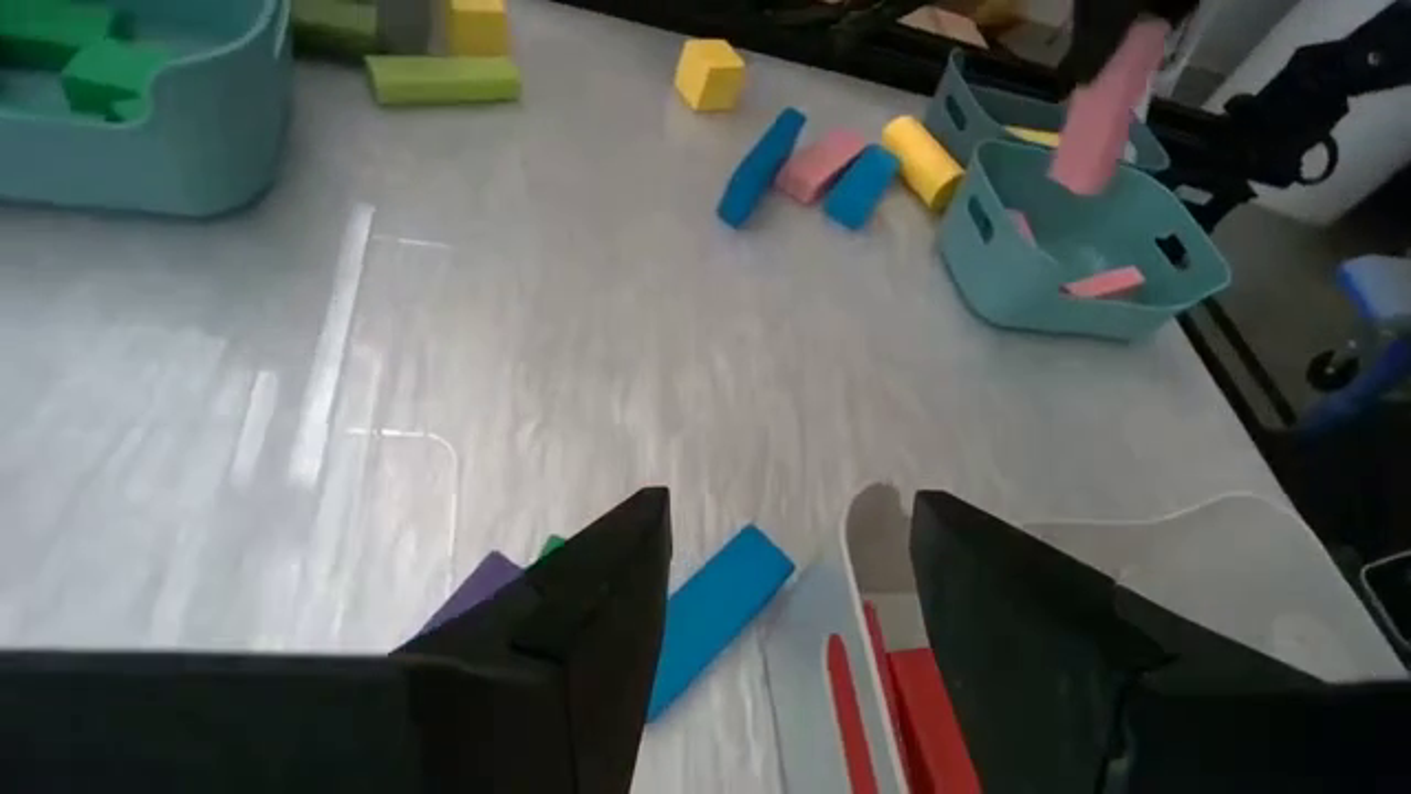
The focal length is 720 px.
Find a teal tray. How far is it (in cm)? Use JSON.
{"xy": [1125, 228], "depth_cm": 46.7}
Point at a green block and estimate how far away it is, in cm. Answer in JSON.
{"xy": [413, 78], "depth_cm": 36.6}
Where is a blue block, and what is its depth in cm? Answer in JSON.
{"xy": [761, 164], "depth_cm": 39.2}
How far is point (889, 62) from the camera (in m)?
0.542
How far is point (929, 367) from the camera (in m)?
0.374
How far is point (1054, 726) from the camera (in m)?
0.068
